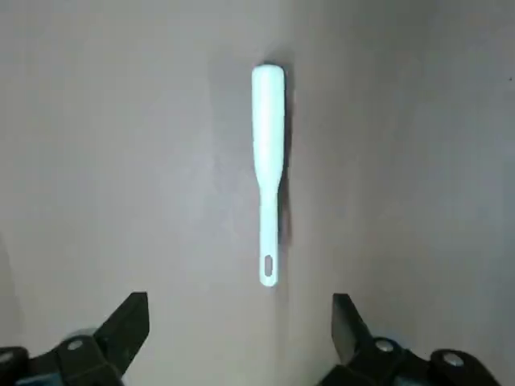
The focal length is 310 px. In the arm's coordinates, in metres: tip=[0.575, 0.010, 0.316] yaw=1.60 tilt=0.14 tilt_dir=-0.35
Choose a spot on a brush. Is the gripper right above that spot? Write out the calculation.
Brush: pixel (267, 173)
Spot straight below the gripper: (266, 186)
Error right in the image ≈ 0.002 m
Error up in the image ≈ 0.017 m
Image right, in the arm's axes = (cos(yaw), sin(yaw)) = (cos(1.60), sin(1.60)) = (-0.029, 1.000)
Image up, in the arm's axes = (-sin(yaw), cos(yaw)) = (-1.000, -0.029)
Move = error right × image right + error up × image up = 0.002 × (-0.029, 1.000) + 0.017 × (-1.000, -0.029) = (-0.017, 0.002) m
Goal = tip + move = (0.575, 0.010) + (-0.017, 0.002) = (0.558, 0.012) m
Length of the move = √((-0.017)² + 0.002²) = 0.017 m
Lined up (within 0.02 m)? 0.017 < 0.02, so yes
